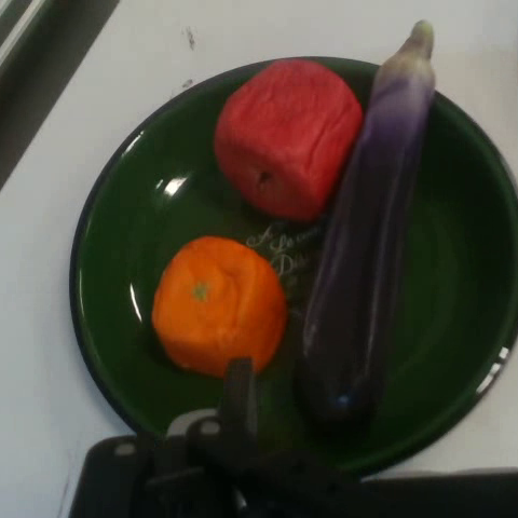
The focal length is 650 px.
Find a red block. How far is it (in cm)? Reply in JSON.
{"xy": [288, 126], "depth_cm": 30.7}
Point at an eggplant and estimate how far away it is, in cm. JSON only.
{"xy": [341, 367], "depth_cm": 28.4}
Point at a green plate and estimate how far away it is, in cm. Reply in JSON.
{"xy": [161, 194], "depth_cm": 36.5}
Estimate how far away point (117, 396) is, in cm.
30.2
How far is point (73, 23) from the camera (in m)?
0.438
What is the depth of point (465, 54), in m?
0.385
